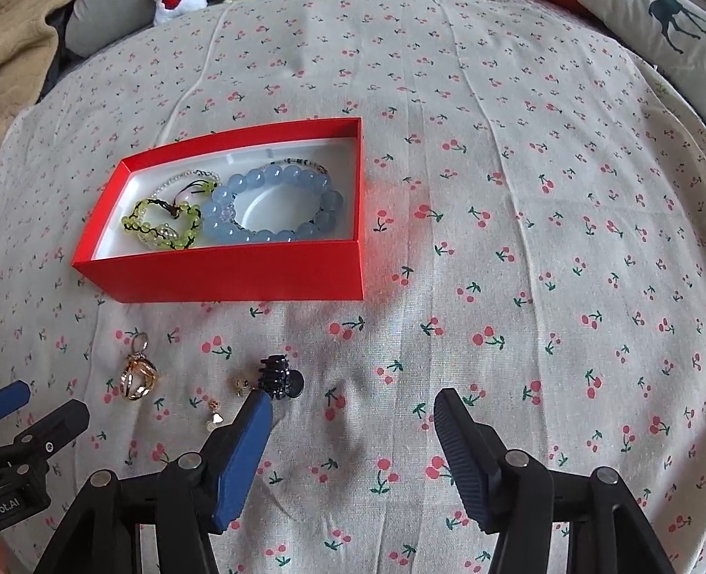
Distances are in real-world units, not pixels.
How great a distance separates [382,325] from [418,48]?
0.317 m

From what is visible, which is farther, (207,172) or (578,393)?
(207,172)

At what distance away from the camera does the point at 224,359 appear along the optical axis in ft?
0.573

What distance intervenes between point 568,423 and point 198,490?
182 mm

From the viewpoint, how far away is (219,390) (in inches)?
6.57

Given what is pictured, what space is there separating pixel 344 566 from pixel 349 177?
0.662ft

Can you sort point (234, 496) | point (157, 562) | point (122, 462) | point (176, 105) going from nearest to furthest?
point (234, 496)
point (157, 562)
point (122, 462)
point (176, 105)

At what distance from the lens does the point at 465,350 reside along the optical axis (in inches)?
6.57

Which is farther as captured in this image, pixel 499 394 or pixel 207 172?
pixel 207 172

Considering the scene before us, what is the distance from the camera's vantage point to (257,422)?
0.313 feet

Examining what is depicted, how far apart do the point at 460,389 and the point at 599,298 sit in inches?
4.78

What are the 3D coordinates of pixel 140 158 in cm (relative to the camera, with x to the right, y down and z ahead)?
(-15.3, -9.7, 18.9)

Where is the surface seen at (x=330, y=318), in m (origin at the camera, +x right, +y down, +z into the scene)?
(-0.013, 0.017, 0.180)

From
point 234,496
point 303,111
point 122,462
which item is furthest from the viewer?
point 303,111

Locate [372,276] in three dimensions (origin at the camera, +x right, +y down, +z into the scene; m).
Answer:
(0.011, -0.006, 0.189)

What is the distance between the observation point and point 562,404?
150 millimetres

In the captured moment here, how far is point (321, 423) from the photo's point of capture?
15.6 cm

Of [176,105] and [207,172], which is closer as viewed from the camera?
[207,172]

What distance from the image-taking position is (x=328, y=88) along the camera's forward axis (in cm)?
25.5

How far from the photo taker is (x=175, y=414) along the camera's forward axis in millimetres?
160

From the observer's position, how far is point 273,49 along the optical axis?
297 millimetres

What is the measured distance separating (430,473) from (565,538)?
96mm

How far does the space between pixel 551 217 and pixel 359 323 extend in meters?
0.158
